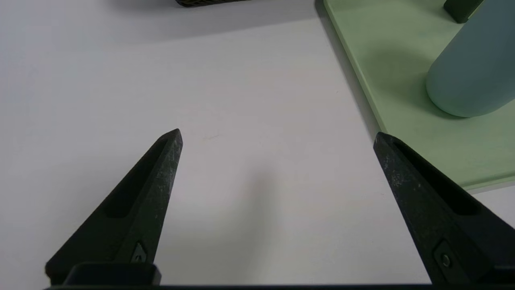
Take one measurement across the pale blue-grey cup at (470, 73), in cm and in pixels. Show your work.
True size ≈ 8.3 cm
Edges: (470, 18), (470, 116)
Size in pixels = 116 - 18 = 98 px
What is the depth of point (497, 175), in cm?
21.7
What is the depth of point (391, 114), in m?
0.243
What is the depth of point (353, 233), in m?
0.201
